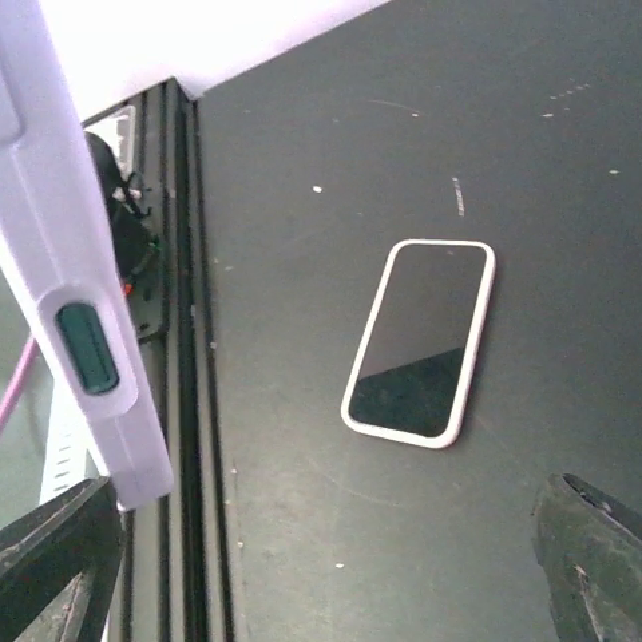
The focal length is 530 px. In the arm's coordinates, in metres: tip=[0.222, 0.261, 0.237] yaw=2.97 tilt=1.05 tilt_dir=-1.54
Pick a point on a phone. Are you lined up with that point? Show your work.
Phone: at (412, 373)
Going straight down, the gripper lands at: (465, 603)
Error right in the picture ≈ -0.015 m
Error up in the picture ≈ 0.133 m
Picture right, in the arm's axes = (cos(yaw), sin(yaw)) = (cos(2.97), sin(2.97)) = (-0.985, 0.171)
Picture up, in the arm's axes = (-sin(yaw), cos(yaw)) = (-0.171, -0.985)
Move = error right × picture right + error up × picture up = -0.015 × (-0.985, 0.171) + 0.133 × (-0.171, -0.985) = (-0.008, -0.134) m
Target = tip + move = (0.222, 0.261) + (-0.008, -0.134) = (0.214, 0.127) m
Length of the move = √((-0.008)² + (-0.134)²) = 0.134 m
Lined up (within 0.02 m)? 0.134 ≥ 0.02, so no
